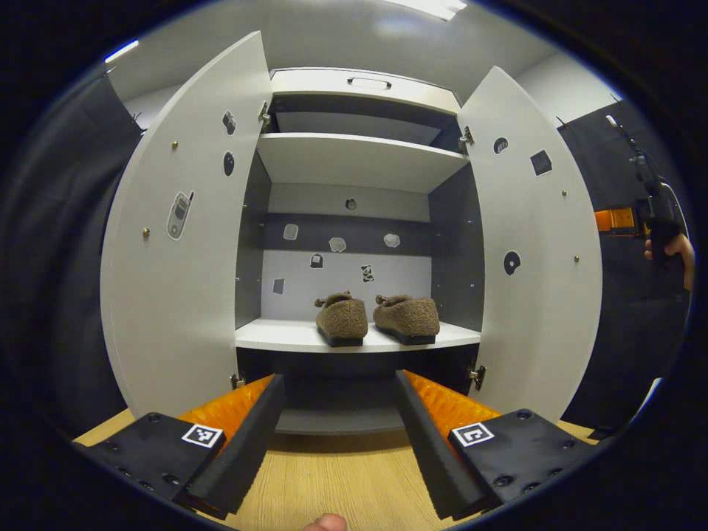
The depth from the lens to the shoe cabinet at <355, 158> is 53.7cm.
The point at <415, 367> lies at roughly 64.1cm from the camera.
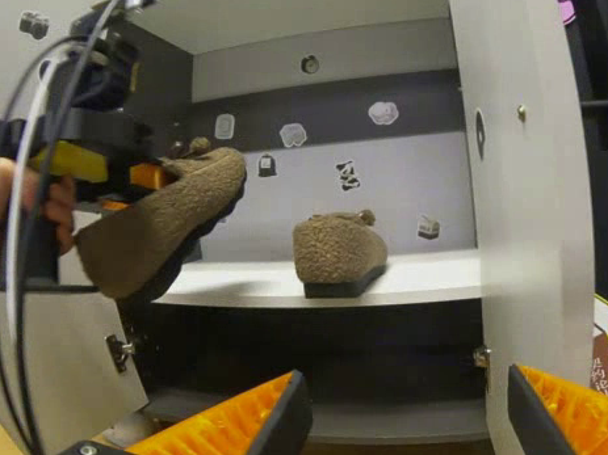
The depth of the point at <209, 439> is 10.7cm.
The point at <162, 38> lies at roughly 62.4cm from the camera.
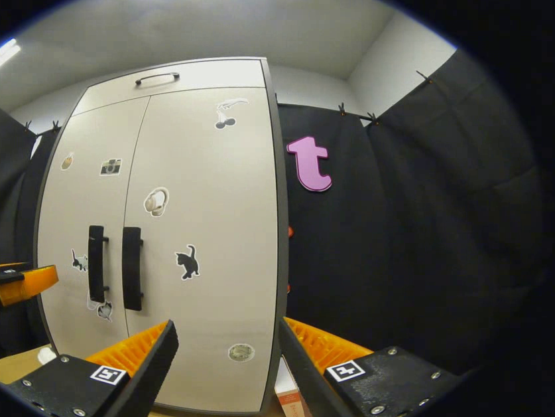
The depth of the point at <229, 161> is 33.6cm.
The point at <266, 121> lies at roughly 36.5cm from the camera.
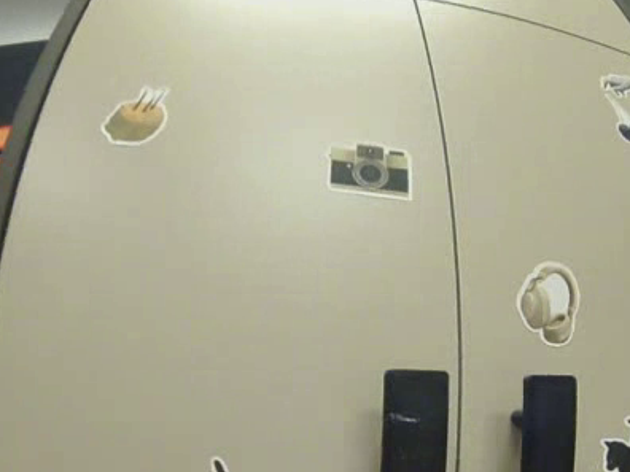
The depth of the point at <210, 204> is 27.8cm.
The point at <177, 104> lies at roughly 30.6cm from the camera.
